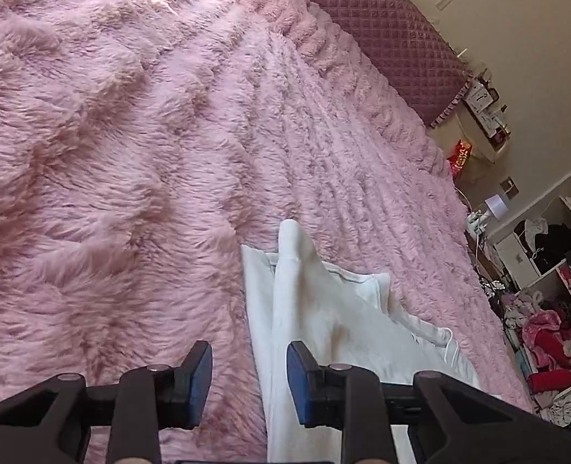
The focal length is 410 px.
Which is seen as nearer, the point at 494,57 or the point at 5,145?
the point at 5,145

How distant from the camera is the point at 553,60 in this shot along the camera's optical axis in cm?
187.0

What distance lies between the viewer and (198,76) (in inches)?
17.21

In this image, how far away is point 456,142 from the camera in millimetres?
1869

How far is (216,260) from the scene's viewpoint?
24.0 cm

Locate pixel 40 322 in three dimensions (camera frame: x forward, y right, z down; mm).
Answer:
(134, -94, 34)

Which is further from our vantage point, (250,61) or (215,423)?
(250,61)

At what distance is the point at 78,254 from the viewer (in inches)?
6.56

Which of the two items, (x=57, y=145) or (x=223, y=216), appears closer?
(x=57, y=145)

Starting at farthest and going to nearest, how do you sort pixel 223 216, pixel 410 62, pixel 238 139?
pixel 410 62 → pixel 238 139 → pixel 223 216

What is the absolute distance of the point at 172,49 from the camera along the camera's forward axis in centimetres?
44.6

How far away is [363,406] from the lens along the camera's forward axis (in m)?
0.085

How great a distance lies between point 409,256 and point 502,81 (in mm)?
1915

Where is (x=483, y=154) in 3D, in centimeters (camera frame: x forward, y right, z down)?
(195.9, 104.9, -41.7)

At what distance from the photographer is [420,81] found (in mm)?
1743

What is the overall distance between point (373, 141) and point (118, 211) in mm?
1103

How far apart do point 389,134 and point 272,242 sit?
121.5 centimetres

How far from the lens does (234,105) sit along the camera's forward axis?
1.489 ft

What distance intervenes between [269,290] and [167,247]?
0.249ft

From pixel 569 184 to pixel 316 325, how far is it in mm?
2907

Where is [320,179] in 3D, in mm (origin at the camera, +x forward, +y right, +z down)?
(521, 45, -67)

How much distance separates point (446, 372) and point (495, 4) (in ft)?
6.897

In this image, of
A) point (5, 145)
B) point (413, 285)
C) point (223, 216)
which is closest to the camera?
point (5, 145)
